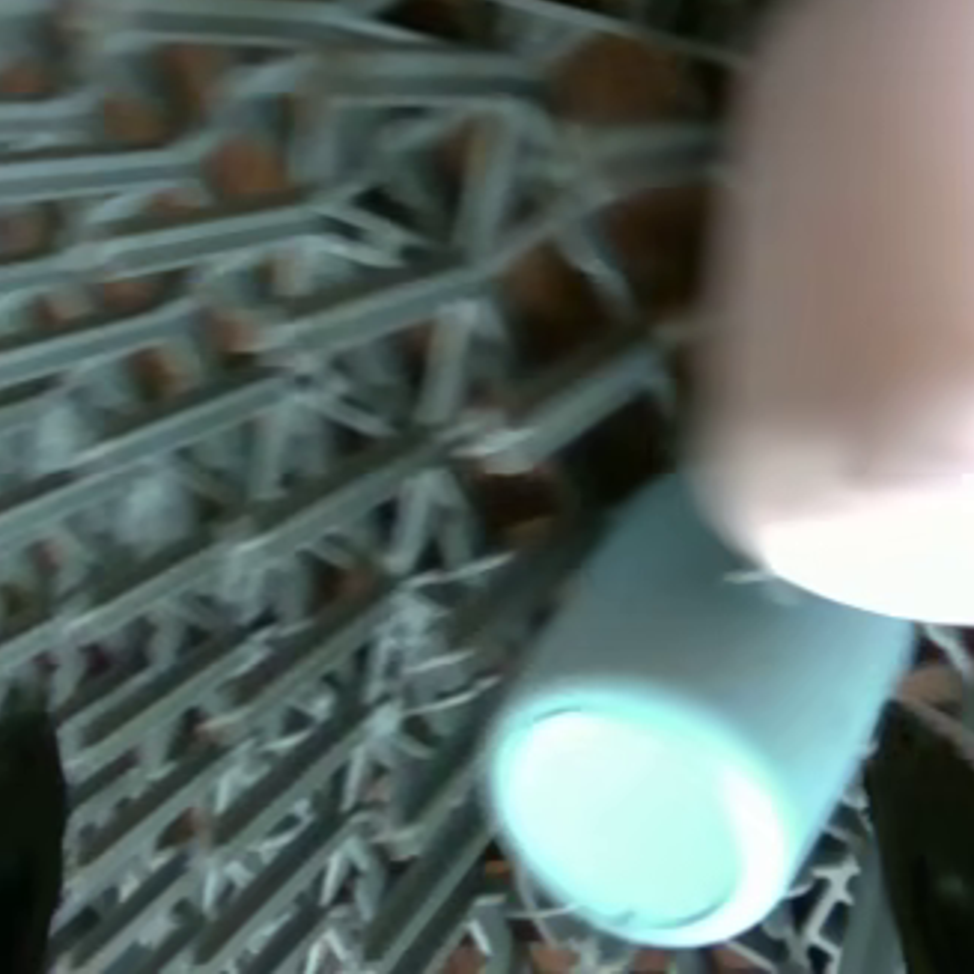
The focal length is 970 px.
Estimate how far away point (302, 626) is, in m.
0.32
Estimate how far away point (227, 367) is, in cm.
31.6
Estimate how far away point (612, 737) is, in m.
0.16
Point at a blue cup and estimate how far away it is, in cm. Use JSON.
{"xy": [680, 692], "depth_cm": 15.9}
